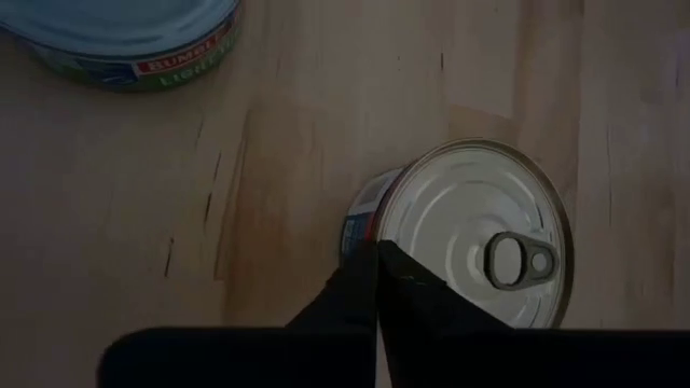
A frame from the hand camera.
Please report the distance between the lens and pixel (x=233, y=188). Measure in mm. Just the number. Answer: 134
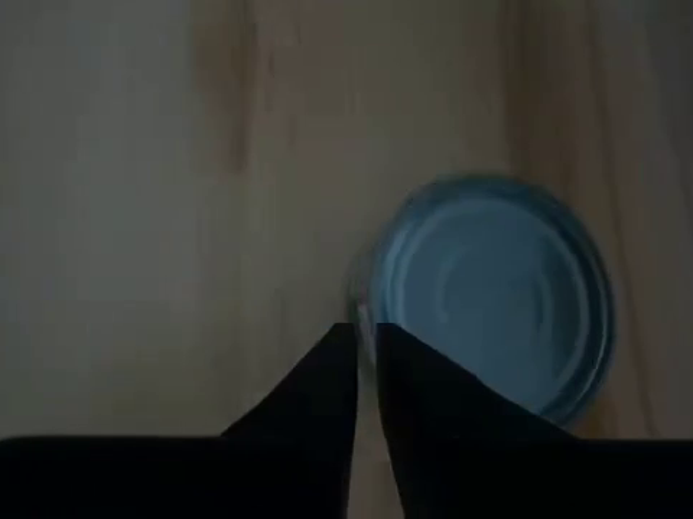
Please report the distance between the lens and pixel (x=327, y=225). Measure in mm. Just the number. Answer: 170
